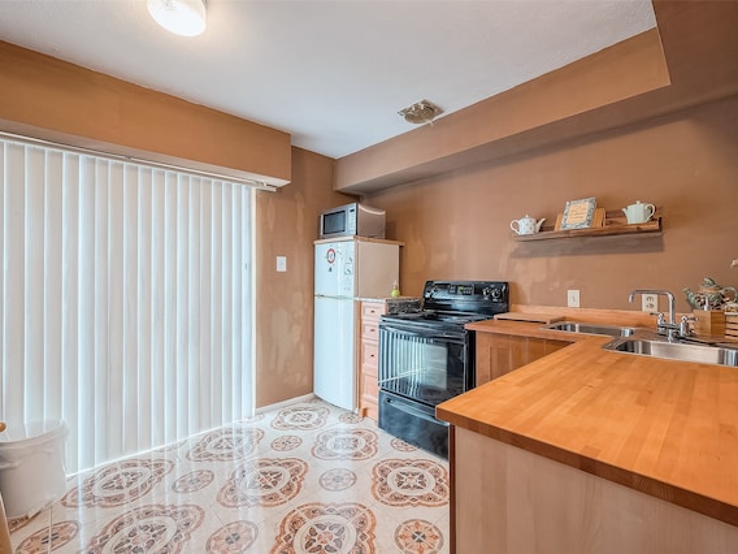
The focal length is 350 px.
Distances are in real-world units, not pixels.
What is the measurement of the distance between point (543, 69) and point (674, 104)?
2.23 ft

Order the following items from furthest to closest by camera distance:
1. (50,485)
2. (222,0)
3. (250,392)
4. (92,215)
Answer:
1. (250,392)
2. (92,215)
3. (50,485)
4. (222,0)

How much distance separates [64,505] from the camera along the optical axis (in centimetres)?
184

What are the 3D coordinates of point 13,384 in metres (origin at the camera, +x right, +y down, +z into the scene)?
(-1.95, 0.59, 1.97)

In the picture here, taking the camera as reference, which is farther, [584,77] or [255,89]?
[255,89]

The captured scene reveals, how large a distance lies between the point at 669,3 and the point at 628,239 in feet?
4.16

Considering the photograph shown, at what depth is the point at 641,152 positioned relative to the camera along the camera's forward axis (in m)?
1.99

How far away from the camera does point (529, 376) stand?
3.46 ft

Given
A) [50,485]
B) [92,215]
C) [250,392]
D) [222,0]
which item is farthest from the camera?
[250,392]

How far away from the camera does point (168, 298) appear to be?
251 centimetres

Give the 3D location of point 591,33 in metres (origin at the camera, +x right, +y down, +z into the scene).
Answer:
(1.05, -1.15, 1.62)

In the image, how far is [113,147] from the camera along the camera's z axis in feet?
6.99

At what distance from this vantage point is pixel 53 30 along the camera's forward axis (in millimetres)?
1681

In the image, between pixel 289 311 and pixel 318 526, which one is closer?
pixel 318 526

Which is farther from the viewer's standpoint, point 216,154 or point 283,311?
point 283,311

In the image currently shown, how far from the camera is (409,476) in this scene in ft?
6.70

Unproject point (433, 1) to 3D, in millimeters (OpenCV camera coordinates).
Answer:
(274, -1159, 1470)

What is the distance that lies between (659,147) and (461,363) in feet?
5.45

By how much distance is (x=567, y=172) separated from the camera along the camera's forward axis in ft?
7.47

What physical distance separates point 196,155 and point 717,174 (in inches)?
119

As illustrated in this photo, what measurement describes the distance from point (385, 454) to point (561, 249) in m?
1.79

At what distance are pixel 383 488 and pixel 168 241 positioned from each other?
2.14 meters

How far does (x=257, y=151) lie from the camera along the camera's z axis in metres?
2.66
